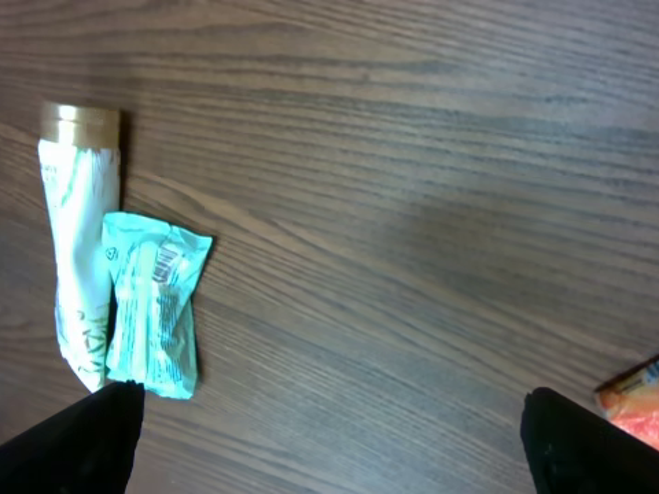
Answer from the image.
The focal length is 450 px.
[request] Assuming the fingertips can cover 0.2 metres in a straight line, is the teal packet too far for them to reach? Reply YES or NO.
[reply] YES.
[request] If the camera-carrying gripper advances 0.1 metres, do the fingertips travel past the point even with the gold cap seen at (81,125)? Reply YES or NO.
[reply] NO.
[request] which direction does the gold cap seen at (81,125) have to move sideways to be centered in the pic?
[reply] right
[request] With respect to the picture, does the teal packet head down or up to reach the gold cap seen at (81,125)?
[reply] up
